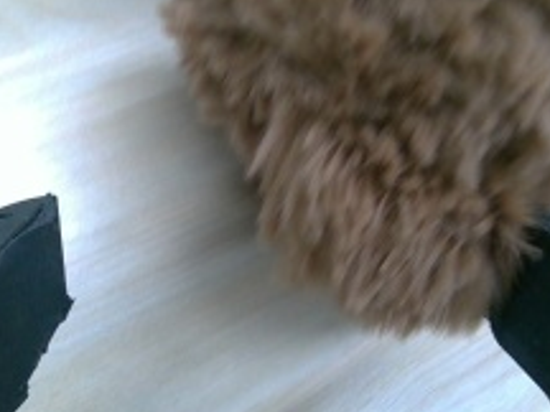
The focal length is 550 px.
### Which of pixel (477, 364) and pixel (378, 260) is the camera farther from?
Pixel (477, 364).

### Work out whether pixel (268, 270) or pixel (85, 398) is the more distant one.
Pixel (268, 270).

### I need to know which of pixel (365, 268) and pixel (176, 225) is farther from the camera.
Pixel (176, 225).

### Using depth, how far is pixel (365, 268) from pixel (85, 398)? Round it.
Approx. 8 centimeters.

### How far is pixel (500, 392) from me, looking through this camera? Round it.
Approx. 15 centimeters.

